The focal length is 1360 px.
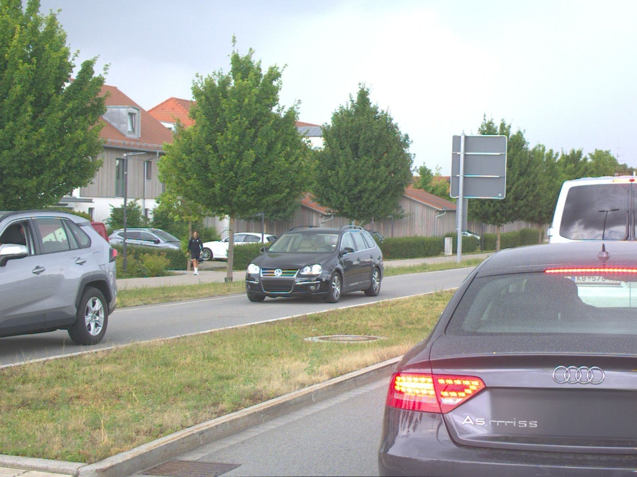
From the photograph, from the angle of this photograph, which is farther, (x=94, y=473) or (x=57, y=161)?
(x=57, y=161)

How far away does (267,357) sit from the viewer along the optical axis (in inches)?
564

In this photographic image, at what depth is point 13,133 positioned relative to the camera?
27.4 meters

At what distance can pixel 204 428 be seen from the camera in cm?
954

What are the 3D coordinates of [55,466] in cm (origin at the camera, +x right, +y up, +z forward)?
(-156, -135, 813)

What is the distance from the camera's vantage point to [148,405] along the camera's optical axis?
34.9 ft

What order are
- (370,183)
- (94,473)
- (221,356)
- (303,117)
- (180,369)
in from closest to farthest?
1. (94,473)
2. (180,369)
3. (221,356)
4. (303,117)
5. (370,183)

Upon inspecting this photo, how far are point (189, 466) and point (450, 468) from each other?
3.83 m

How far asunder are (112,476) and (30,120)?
2081cm

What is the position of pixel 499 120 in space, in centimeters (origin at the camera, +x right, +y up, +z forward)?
(981, 639, 7403)

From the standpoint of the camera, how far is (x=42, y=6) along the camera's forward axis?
29058mm

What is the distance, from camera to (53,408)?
34.0ft

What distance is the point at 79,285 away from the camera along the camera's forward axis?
16.1m

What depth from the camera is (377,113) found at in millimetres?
51638

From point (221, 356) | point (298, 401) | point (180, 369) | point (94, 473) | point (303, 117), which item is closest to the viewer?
point (94, 473)

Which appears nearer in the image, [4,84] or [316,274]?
[316,274]

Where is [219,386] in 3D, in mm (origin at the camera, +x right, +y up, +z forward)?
(-855, -1279, 11813)

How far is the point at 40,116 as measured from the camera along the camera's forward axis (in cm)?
2763

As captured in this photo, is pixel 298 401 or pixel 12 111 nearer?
pixel 298 401

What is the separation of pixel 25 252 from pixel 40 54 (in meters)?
14.4

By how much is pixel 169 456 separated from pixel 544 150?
66.8 m

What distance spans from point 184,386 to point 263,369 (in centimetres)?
157

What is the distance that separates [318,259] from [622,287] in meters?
20.0
